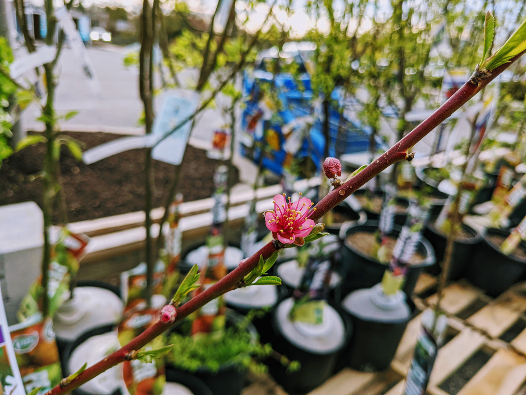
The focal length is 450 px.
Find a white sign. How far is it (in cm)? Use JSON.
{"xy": [158, 131], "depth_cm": 76.9}
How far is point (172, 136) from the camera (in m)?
0.76
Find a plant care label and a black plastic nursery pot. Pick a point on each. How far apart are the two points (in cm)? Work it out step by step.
Plant care label: at (78, 46), depth ≈ 68.8 cm
Black plastic nursery pot: at (374, 267), depth ≈ 124.8 cm
Offset in the image plane ≈ 73.2 cm
Depth offset = 124.8 - 68.8 = 56.0 cm
Total distance = √(offset in the image plane² + depth offset²) = √(73.2² + 56.0²) = 92.2 cm
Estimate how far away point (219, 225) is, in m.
1.06
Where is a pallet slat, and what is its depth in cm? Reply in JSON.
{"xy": [455, 354], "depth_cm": 107.0}
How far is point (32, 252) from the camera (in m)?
0.81
